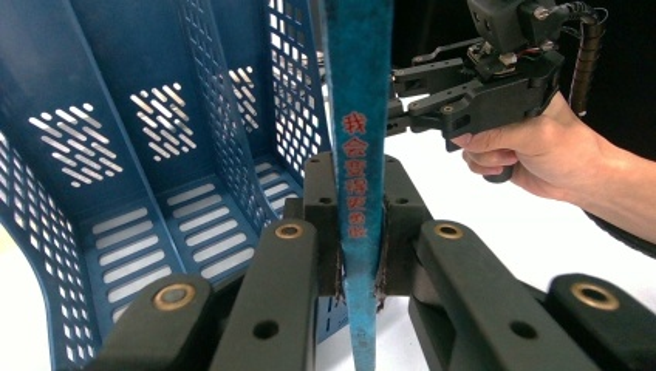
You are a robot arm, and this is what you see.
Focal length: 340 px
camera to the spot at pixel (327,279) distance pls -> 91 mm
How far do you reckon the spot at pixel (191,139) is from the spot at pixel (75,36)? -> 146 mm
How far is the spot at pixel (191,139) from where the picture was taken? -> 399 mm
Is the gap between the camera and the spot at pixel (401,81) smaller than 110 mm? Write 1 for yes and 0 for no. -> 0
